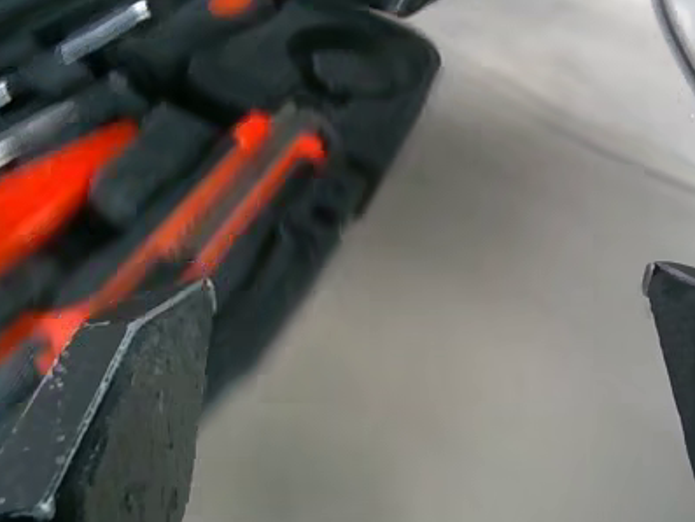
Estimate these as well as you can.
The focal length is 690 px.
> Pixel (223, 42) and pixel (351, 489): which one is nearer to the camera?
pixel (351, 489)
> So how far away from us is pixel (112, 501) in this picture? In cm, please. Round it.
6 cm
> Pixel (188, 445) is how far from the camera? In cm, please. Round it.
9 cm
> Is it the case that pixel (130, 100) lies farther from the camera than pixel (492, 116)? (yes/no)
no
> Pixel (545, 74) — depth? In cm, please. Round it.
35 cm
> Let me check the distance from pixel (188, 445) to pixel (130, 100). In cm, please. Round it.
16 cm
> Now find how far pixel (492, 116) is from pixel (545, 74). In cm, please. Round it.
6 cm
